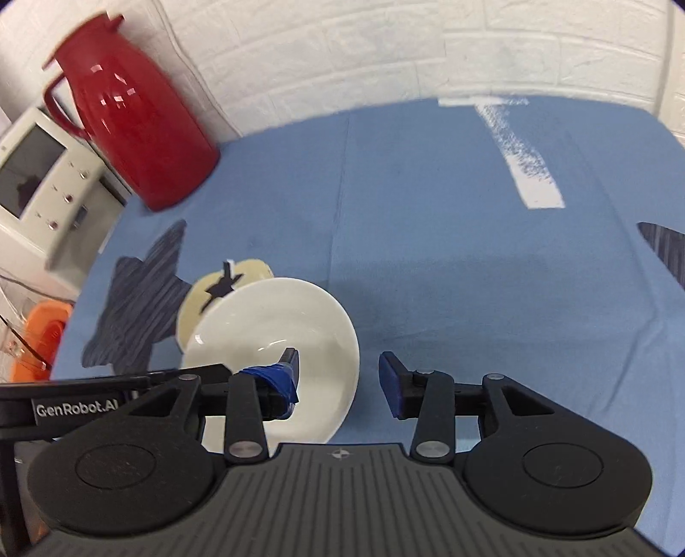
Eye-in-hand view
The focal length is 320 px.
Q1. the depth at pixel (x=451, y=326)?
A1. about 7.9 inches

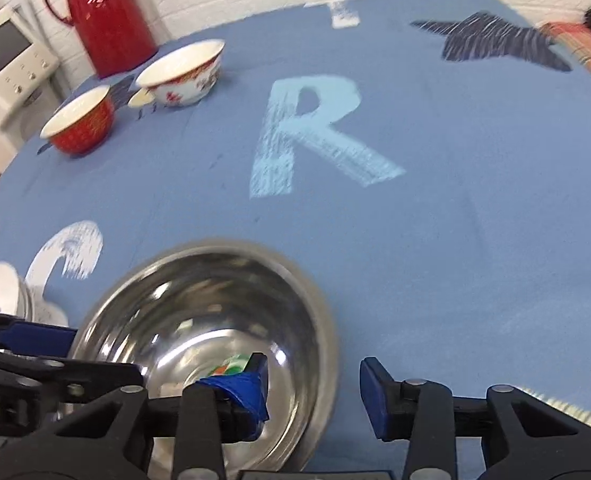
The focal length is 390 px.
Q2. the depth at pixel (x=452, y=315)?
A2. about 7.8 inches

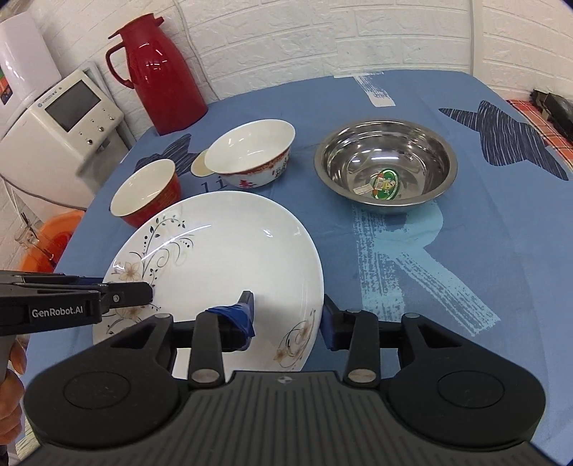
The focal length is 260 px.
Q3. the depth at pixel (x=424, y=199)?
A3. about 7.9 inches

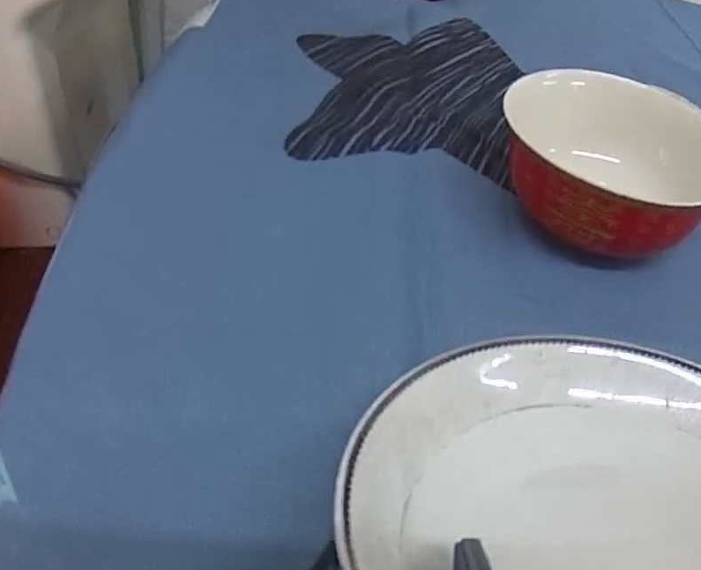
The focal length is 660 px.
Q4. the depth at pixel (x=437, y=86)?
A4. about 15.7 inches

